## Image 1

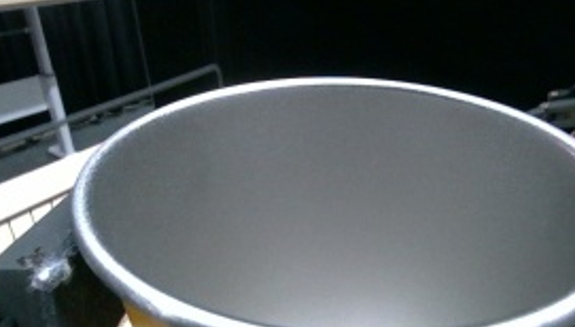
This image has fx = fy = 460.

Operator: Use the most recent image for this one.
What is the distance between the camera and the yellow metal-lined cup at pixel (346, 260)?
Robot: 0.4 feet
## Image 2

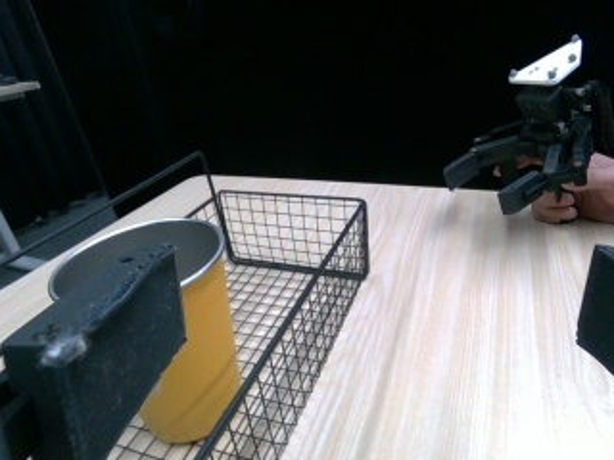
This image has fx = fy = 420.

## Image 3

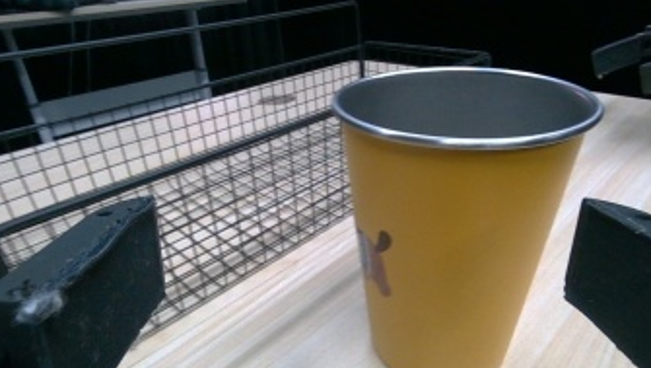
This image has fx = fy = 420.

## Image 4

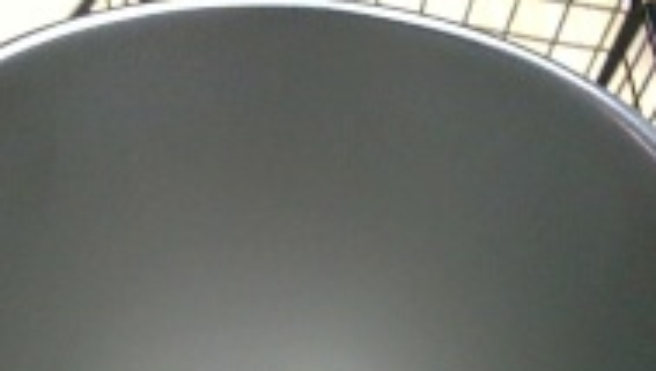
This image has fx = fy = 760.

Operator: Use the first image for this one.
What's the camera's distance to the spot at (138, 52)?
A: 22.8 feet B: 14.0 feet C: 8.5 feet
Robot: C
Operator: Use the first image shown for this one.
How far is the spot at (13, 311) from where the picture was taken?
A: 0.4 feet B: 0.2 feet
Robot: B
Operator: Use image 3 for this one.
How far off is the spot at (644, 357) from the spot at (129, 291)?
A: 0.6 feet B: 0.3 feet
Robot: B
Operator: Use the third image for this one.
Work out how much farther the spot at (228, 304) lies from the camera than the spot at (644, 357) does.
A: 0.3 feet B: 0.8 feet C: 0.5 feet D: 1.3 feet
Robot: C
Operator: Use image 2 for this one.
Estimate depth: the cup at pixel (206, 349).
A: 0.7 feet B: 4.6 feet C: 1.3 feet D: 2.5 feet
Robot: A
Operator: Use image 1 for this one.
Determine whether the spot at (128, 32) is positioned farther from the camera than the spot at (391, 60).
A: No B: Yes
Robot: B
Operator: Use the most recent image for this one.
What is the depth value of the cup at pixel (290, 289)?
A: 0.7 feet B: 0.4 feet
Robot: B
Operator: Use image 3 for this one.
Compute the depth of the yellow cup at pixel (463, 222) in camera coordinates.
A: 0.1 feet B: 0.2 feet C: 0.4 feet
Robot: C
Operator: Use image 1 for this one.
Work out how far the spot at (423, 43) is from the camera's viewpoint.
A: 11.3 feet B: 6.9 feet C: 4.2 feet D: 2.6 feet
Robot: C
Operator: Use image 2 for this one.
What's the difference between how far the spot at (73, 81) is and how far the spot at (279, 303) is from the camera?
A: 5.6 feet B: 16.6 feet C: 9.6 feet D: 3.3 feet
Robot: D
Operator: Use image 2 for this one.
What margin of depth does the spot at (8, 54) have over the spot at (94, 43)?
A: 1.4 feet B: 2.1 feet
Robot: B
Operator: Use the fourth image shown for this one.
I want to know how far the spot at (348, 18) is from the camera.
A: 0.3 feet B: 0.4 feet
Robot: A
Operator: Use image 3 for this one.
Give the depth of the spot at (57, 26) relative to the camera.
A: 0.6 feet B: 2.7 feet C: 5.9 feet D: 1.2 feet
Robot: C
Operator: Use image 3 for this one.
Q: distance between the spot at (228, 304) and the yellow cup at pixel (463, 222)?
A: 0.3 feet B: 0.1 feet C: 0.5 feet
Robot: C
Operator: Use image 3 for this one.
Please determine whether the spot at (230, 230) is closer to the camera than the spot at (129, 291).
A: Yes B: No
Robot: B
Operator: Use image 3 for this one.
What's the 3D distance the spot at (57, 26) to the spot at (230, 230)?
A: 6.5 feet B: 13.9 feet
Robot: A
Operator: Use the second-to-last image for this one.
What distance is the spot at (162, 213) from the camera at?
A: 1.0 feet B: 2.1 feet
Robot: A
